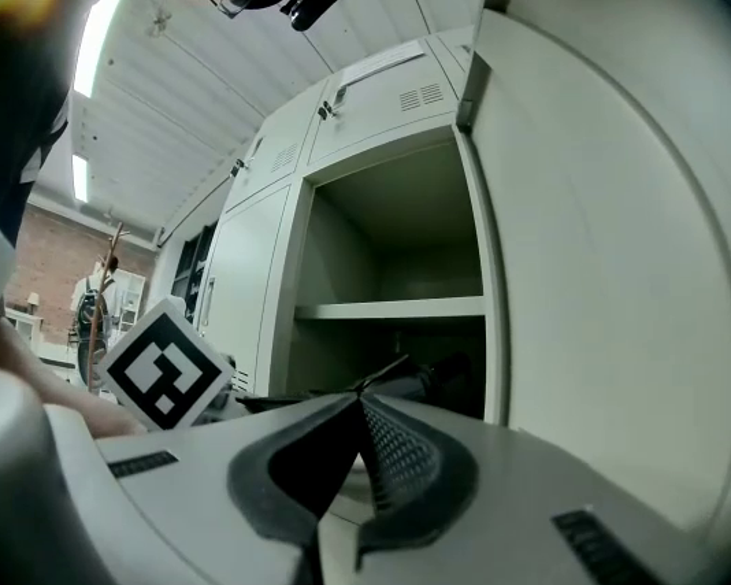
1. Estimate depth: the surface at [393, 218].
44cm
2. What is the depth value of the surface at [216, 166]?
166cm
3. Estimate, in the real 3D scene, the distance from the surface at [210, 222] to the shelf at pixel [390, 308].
293cm
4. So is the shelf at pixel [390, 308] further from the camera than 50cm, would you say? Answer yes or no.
No
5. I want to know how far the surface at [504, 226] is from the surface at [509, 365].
11cm
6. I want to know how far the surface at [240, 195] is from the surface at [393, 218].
38cm
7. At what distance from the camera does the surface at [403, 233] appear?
51cm
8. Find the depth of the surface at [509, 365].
13cm
